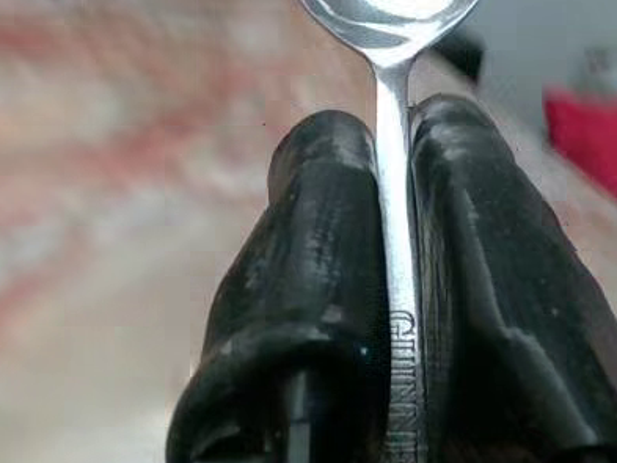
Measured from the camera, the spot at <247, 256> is 7.3 cm away.
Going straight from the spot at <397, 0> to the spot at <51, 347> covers 19.0 cm.
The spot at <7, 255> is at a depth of 28.8 cm.
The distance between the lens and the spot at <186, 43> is 57.6 cm.
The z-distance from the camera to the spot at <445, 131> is 8.3 cm.
